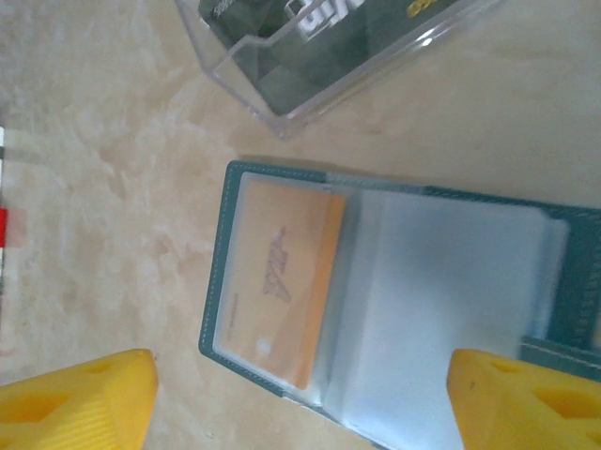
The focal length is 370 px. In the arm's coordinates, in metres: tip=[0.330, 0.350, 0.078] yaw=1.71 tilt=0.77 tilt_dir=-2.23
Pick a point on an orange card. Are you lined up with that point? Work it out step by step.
Orange card: at (283, 286)
Going straight down, the gripper lands at: (382, 331)
Gap right in the picture: about -0.046 m
Gap up in the picture: about 0.015 m
Picture right, in the arm's axes = (cos(yaw), sin(yaw)) = (cos(1.71), sin(1.71)) = (-0.139, 0.990)
Picture up, in the arm's axes = (-sin(yaw), cos(yaw)) = (-0.990, -0.139)
Move = gap right * picture right + gap up * picture up = -0.046 * (-0.139, 0.990) + 0.015 * (-0.990, -0.139) = (-0.008, -0.048) m
New position = tip + move = (0.330, 0.350) + (-0.008, -0.048) = (0.322, 0.302) m
Distance to move = sqrt((-0.008)^2 + (-0.048)^2) = 0.049 m
Lined up (within 0.02 m)? 0.049 >= 0.02, so no
